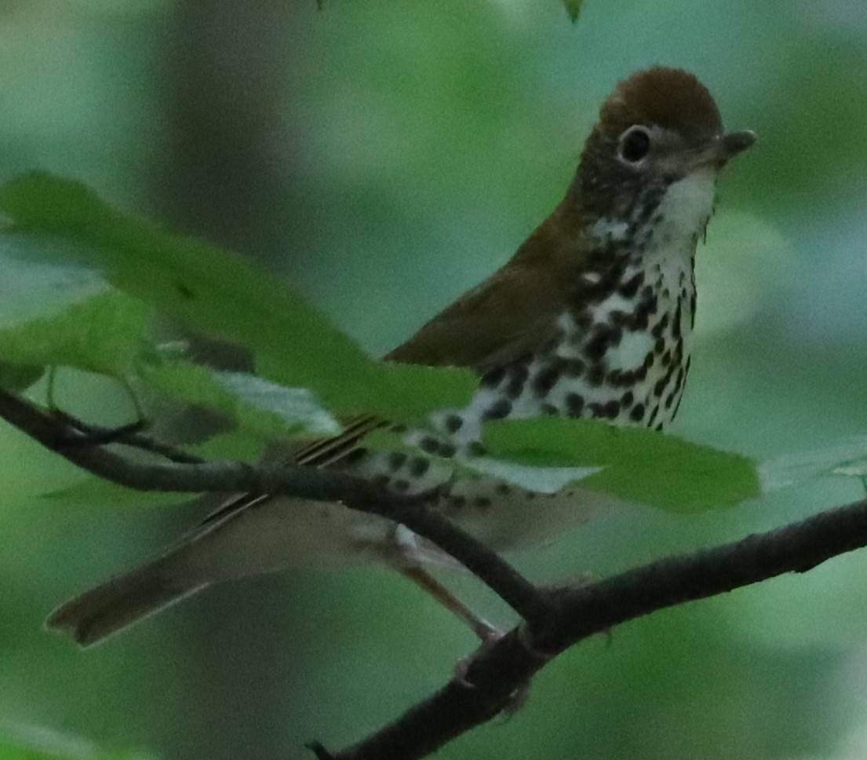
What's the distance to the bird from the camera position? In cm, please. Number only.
44.0
